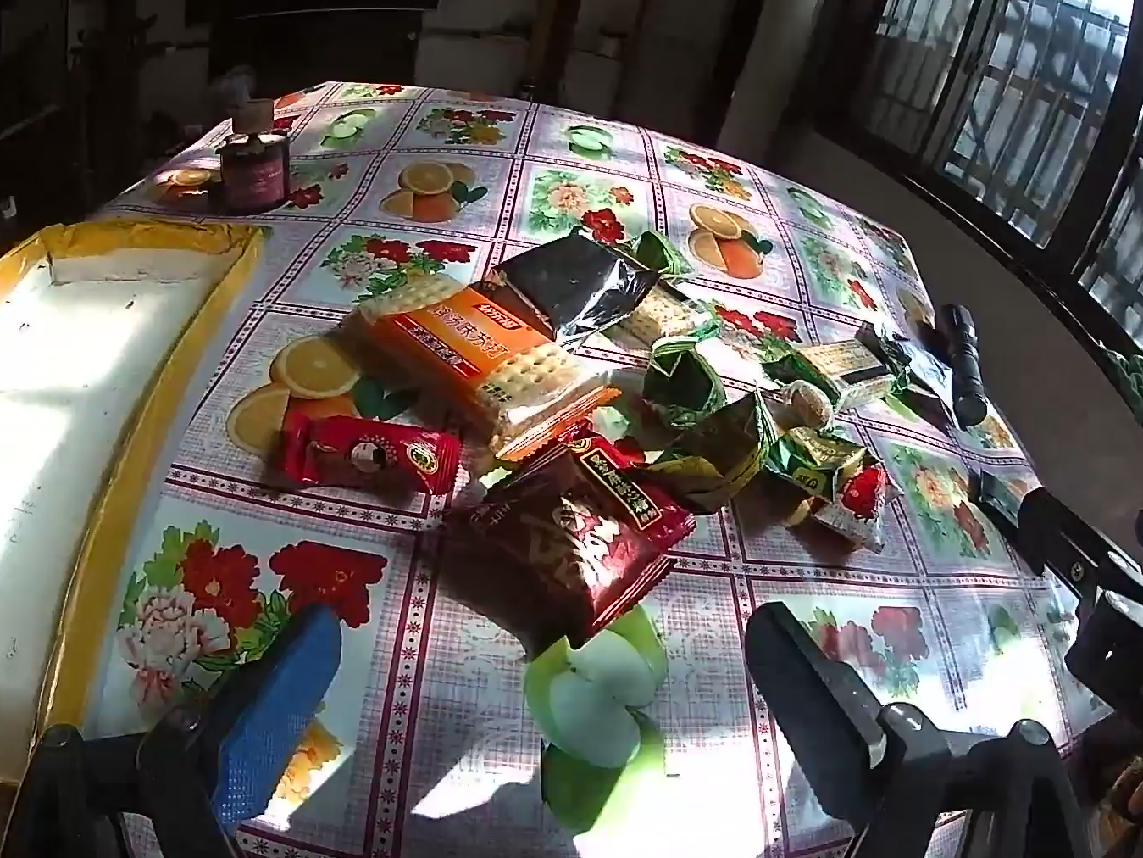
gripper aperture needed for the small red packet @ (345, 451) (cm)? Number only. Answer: 2.6
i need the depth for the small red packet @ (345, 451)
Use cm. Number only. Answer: 18.1
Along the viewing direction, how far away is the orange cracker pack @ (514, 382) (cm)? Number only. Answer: 22.2
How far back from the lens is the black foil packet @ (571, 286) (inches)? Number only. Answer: 10.7
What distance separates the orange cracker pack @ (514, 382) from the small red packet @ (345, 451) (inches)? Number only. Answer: 3.1
